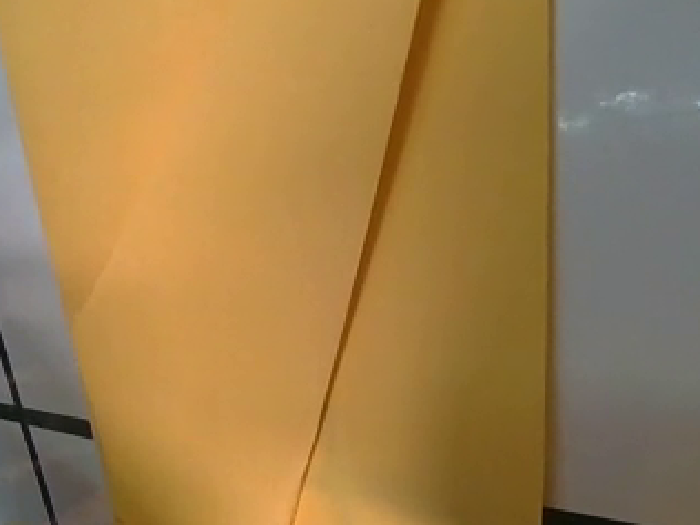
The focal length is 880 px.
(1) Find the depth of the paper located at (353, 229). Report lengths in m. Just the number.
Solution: 0.098
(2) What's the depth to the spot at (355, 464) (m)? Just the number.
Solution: 0.109
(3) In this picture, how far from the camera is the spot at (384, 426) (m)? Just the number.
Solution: 0.104
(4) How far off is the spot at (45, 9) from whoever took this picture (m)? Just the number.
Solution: 0.132
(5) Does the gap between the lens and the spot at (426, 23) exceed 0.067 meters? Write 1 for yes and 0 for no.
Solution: 1
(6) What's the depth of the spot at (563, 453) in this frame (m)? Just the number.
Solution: 0.087
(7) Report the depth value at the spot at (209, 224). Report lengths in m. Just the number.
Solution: 0.115
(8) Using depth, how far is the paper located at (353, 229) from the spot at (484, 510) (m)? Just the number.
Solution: 0.035
